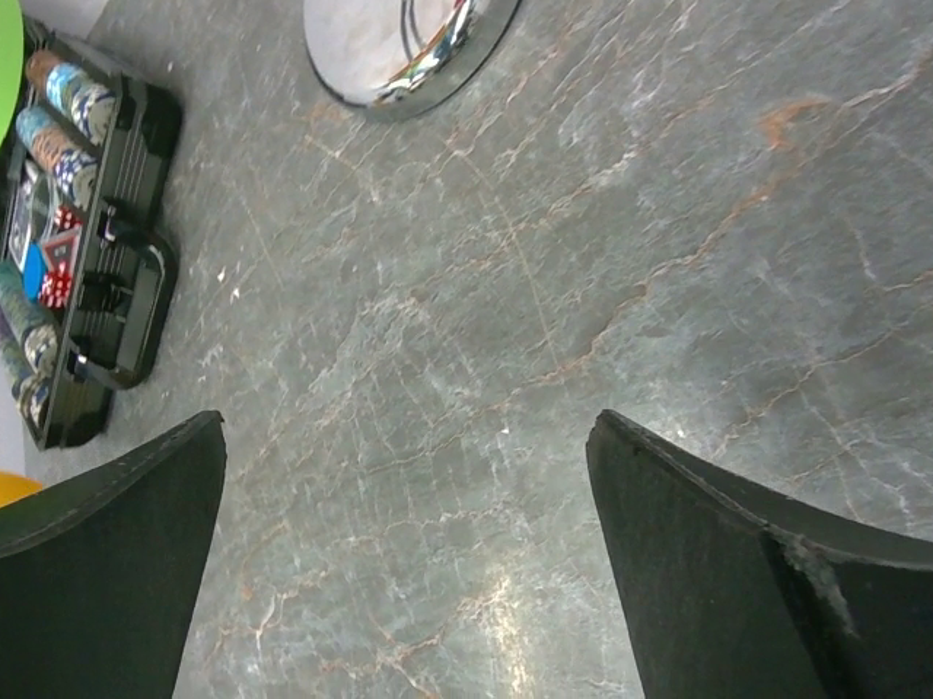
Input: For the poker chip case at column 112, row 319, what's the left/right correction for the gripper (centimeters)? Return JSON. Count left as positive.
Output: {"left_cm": 24.5}
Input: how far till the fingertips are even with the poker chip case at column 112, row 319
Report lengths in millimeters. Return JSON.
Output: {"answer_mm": 265}
